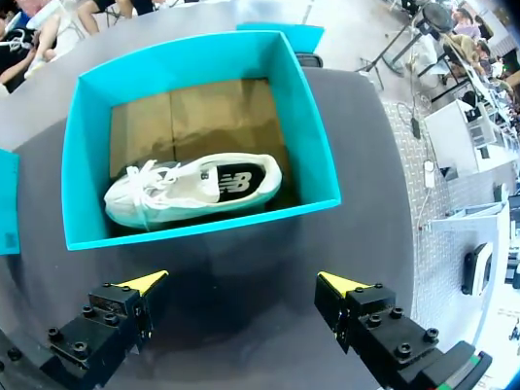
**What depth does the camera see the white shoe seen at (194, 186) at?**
Somewhere near 262 mm.

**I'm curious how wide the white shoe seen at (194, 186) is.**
Around 76 mm across.

